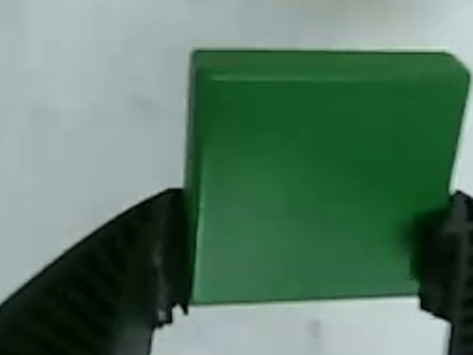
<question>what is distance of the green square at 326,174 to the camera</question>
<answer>122 mm</answer>
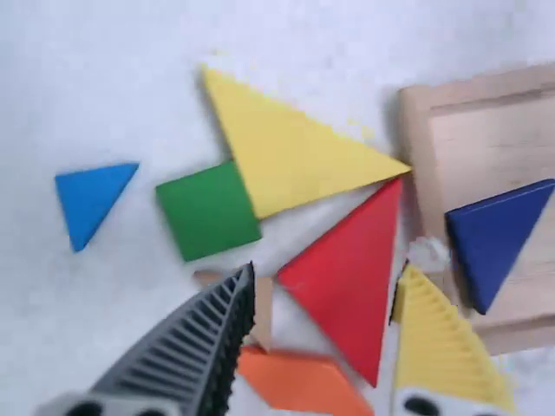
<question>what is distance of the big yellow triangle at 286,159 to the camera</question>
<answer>166 mm</answer>
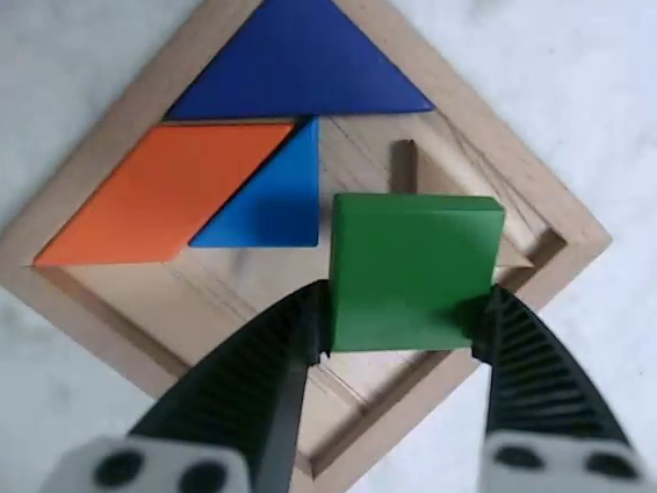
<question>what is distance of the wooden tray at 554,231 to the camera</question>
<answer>154 mm</answer>
